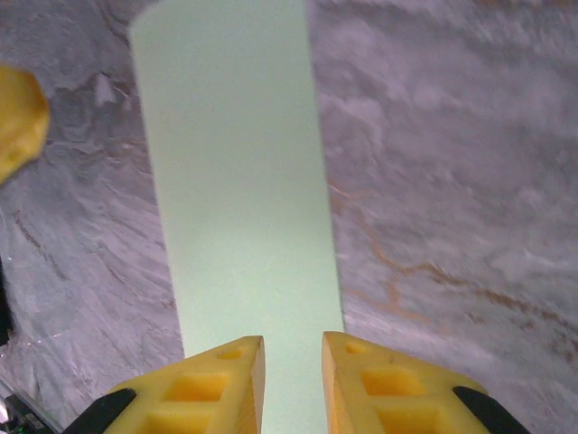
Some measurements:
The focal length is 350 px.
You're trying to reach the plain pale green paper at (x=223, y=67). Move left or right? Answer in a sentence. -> Measured against the claw, the plain pale green paper lies left.
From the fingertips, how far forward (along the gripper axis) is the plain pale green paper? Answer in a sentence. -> The forward offset of the plain pale green paper from the gripper's fingertips along the tool axis is 8.5 cm.
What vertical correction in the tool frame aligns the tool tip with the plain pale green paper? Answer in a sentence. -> In the tool frame, the plain pale green paper's up/down displacement from the approach line is 6.6 cm up.
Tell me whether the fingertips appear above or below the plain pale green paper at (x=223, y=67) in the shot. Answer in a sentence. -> In the shot, the fingertips are below the plain pale green paper at (x=223, y=67).
